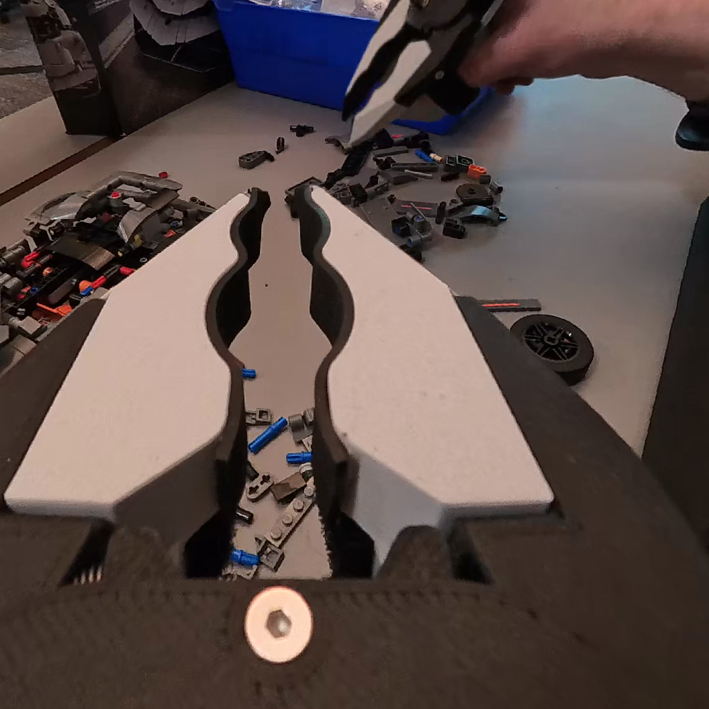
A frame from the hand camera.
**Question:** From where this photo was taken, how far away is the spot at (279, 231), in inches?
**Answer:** Approximately 16.0 in.

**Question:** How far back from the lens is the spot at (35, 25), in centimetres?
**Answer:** Approximately 42.1 cm.

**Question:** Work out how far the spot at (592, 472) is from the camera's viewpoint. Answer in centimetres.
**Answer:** Approximately 7.5 cm.

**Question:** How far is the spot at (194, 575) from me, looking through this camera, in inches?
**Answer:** Approximately 9.7 in.

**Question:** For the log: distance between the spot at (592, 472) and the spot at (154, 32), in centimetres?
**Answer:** Approximately 57.5 cm.

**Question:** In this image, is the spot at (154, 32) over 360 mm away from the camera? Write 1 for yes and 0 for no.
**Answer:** 1

